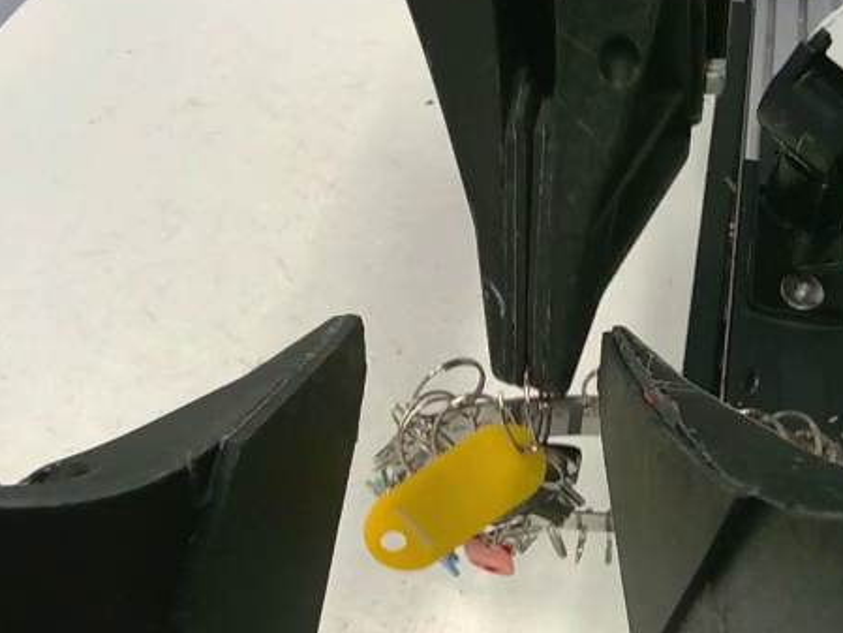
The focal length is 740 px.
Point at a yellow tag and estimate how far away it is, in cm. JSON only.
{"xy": [483, 478], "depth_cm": 17.7}
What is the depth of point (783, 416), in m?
0.470
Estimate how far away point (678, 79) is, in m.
0.176
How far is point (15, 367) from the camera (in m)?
0.514
